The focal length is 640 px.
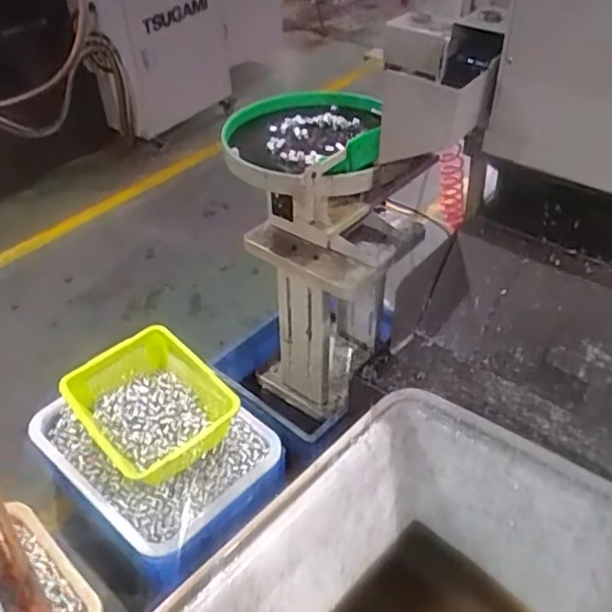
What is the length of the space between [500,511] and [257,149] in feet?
2.73

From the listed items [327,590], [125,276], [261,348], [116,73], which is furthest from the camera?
[116,73]

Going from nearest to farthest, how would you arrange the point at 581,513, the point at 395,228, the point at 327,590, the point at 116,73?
the point at 581,513, the point at 327,590, the point at 395,228, the point at 116,73

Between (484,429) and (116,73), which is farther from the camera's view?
(116,73)

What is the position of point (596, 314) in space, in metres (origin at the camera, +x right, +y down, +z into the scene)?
(0.466, 0.014, 1.023)

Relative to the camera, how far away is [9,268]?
191.0 cm

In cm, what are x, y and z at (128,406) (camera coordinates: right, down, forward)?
(-37.3, 21.2, 132.4)

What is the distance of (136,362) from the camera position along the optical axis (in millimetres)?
1387

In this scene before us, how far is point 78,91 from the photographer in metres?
2.54

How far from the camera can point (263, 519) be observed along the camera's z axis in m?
1.08

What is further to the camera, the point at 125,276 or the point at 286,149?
the point at 125,276

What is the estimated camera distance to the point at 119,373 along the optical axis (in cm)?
136.8

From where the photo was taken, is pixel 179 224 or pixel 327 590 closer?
pixel 327 590

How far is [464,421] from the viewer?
119.3 centimetres

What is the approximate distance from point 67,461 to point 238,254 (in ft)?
3.31

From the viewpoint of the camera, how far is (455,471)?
1174 millimetres

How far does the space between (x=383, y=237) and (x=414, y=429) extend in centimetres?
42.3

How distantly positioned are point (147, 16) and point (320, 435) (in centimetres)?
163.1

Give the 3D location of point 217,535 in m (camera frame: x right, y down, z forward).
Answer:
(-0.171, 0.440, 1.203)

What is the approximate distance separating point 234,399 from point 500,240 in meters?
0.58

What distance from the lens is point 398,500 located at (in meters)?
1.26

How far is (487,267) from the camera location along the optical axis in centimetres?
112.8

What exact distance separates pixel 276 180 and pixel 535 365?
55.1cm
